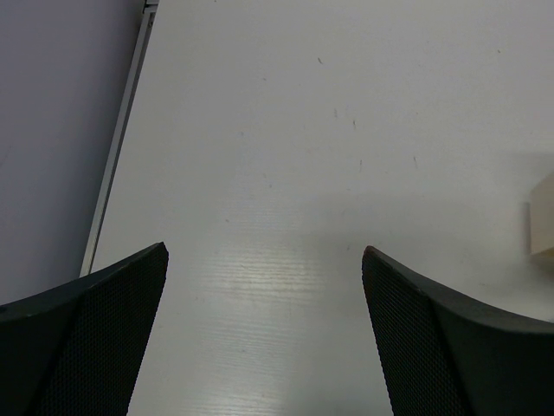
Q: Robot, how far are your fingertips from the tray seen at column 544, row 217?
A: Approx. 350 mm.
